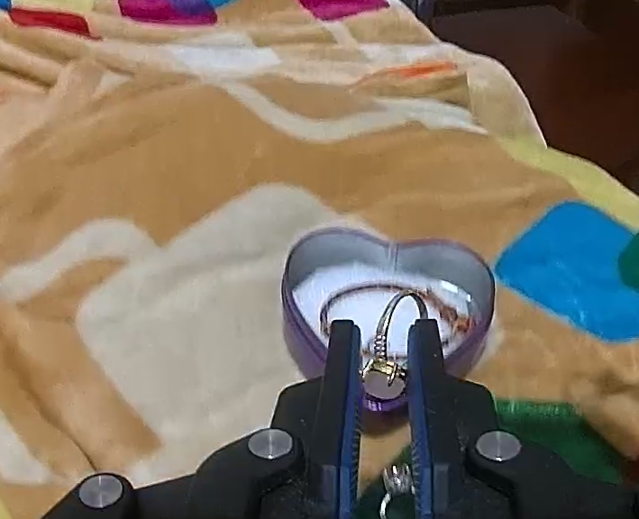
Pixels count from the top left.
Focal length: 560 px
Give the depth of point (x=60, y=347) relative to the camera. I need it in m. 0.251 m
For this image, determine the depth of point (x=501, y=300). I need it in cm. 29.0 cm
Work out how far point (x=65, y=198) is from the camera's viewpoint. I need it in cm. 30.2 cm
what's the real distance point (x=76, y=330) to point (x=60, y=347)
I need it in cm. 1.3 cm
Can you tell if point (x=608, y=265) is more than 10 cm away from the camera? yes
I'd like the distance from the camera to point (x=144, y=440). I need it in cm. 22.9 cm
